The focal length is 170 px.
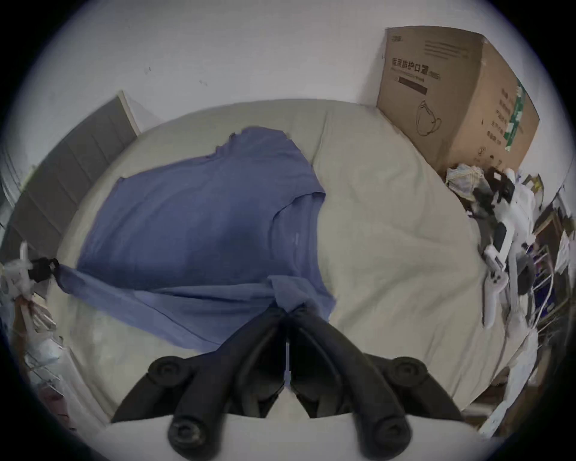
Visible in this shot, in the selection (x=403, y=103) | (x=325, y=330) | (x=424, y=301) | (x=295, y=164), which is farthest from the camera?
(x=403, y=103)

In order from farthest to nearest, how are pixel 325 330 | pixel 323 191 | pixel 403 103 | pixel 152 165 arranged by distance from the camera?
pixel 403 103 → pixel 152 165 → pixel 323 191 → pixel 325 330

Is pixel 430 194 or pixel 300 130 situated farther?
pixel 300 130

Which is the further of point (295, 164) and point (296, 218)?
point (295, 164)

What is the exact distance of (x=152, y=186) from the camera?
1.149ft

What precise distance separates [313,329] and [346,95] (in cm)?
99.8

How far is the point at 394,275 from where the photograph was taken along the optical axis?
21.8cm

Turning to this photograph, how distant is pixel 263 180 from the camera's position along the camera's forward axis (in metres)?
0.33

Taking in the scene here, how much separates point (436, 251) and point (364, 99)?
0.87 meters

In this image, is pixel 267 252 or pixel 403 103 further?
pixel 403 103

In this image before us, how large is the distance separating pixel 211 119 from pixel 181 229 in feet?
1.90

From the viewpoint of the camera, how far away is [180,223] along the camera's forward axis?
0.28 meters

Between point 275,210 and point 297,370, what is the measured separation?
0.777ft

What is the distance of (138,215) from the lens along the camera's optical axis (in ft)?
0.97

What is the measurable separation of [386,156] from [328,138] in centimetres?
17.1

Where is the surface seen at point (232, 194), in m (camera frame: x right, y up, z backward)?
(-0.107, 0.071, -0.312)

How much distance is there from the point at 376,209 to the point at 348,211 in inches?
2.22

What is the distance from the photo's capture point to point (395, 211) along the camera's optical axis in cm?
28.2

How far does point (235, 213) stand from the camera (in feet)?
0.93

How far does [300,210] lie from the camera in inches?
11.07

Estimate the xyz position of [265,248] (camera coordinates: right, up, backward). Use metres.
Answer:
(-0.033, -0.026, -0.245)

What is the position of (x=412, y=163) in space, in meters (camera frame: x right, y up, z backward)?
(0.352, 0.191, -0.374)

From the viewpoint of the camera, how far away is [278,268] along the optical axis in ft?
0.74
